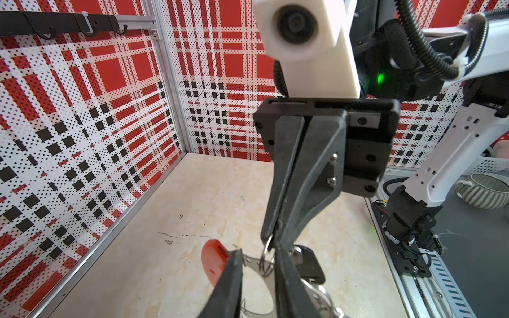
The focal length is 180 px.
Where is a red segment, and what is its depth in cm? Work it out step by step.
Pixel: (108, 67)
Opposite edges: (101, 77), (121, 70)
Span in pixels = sqrt((121 - 101)^2 + (77 - 70)^2) = 21 px
Physical span: about 5.5 cm
Depth = focal length * physical span / span in pixels = 180 * 5.5 / 21 = 47.1 cm
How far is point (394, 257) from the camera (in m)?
0.432
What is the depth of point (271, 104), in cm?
14.6
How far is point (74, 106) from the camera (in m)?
0.413
